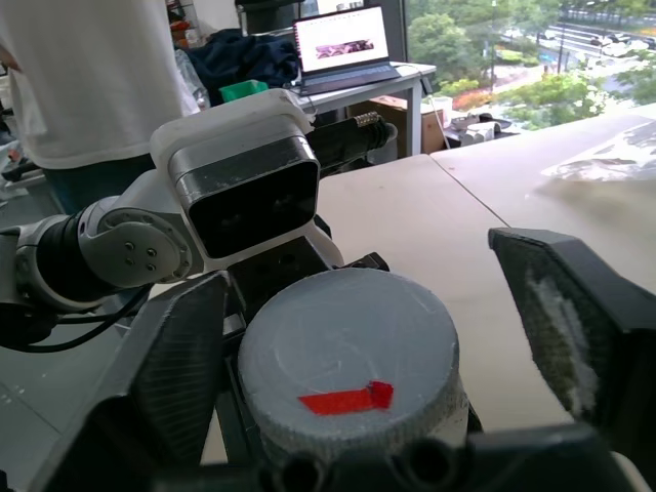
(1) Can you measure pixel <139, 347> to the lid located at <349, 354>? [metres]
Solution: 0.043 metres.
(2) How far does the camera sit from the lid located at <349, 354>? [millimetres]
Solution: 88 millimetres.
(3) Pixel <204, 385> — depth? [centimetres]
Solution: 7.8 centimetres.
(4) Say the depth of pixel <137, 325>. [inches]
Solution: 2.8 inches.
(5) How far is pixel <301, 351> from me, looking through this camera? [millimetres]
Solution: 90 millimetres.
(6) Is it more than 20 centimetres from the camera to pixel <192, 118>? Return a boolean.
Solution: False
